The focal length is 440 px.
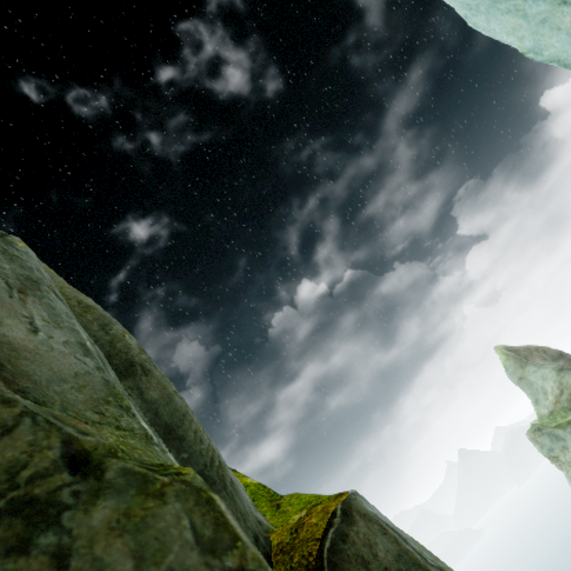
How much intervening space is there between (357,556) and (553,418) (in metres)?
46.5

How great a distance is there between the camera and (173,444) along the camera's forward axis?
200 centimetres

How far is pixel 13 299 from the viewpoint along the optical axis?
1257 millimetres

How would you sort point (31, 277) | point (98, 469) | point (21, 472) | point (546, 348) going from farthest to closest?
point (546, 348) → point (31, 277) → point (98, 469) → point (21, 472)

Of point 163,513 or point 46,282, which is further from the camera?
point 46,282

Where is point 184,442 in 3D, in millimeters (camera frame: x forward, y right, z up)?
(2037, -456, -685)

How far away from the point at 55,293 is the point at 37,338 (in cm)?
51

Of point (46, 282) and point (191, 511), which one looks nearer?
point (191, 511)

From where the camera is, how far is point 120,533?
0.66m

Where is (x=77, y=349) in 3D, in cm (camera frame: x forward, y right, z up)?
(127, -59, -17)

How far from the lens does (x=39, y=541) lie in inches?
24.0

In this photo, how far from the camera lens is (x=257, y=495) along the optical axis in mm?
3389

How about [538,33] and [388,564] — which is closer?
[388,564]

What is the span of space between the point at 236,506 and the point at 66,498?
1.42m

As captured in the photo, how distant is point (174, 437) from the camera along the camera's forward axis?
203cm

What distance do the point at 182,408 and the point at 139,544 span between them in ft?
5.12

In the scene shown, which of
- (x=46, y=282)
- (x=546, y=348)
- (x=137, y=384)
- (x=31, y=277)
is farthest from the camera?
(x=546, y=348)

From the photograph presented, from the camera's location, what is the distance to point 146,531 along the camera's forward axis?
0.67 m

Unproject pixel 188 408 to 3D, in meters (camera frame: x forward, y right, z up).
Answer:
(2.22, -0.48, -0.59)

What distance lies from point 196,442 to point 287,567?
0.62m

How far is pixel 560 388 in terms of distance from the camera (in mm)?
40401

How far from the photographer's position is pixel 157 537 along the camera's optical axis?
67cm

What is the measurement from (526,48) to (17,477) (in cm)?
323
